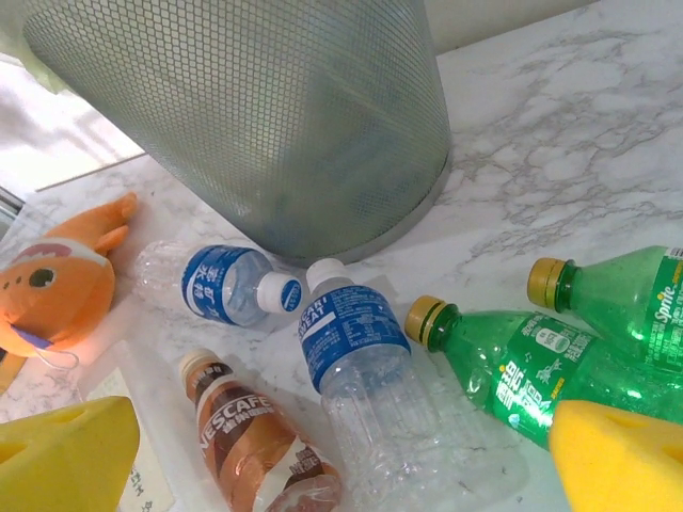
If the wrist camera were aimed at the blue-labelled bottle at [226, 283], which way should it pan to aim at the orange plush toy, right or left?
Left.
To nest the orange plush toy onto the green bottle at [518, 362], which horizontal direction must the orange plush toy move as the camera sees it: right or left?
Right.
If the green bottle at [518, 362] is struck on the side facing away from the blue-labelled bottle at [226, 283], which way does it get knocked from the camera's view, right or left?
Left.
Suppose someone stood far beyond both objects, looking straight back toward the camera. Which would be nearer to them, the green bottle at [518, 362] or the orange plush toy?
The orange plush toy.
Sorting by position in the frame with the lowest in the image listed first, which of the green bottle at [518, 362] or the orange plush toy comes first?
The green bottle.
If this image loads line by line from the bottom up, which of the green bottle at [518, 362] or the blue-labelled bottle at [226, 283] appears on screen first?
The green bottle.
